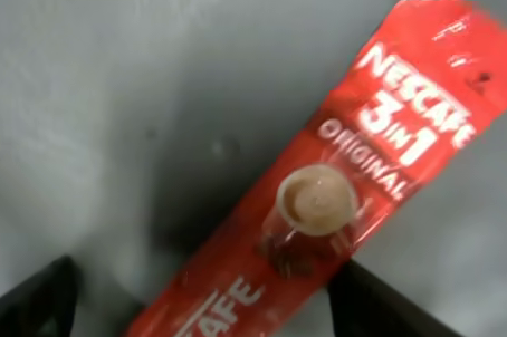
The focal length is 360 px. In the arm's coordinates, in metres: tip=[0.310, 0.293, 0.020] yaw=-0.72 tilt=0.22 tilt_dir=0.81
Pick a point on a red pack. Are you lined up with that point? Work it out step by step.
Red pack: pixel (443, 69)
Where the gripper would land: (201, 277)
Error right in the image ≈ 0.053 m
Error up in the image ≈ 0.055 m
Image right, in the arm's axes = (cos(yaw), sin(yaw)) = (cos(-0.72), sin(-0.72)) = (0.752, -0.659)
Image up, in the arm's axes = (-sin(yaw), cos(yaw)) = (0.659, 0.752)
Move = error right * image right + error up * image up = 0.053 * (0.752, -0.659) + 0.055 * (0.659, 0.752) = (0.076, 0.006) m
Target = tip + move = (0.310, 0.293) + (0.076, 0.006) = (0.386, 0.299) m
Length of the move = sqrt(0.076^2 + 0.006^2) = 0.076 m
Lined up (within 0.02 m)? 0.076 >= 0.02, so no
